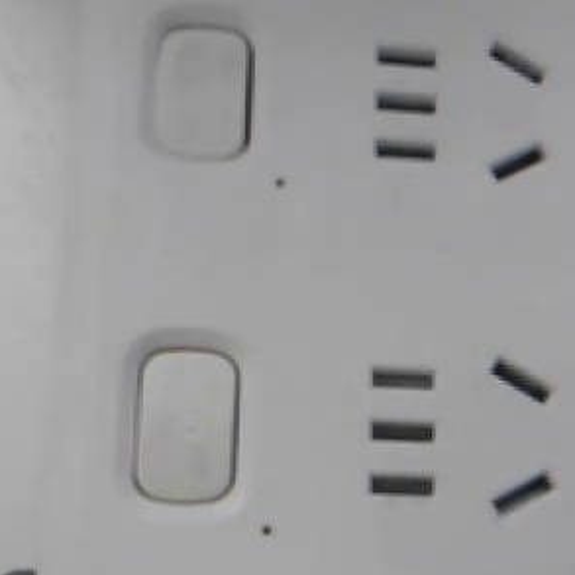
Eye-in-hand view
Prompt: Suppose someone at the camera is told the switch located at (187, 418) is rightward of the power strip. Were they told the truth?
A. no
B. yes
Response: A

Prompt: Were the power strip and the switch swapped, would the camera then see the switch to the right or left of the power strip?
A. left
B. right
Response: B

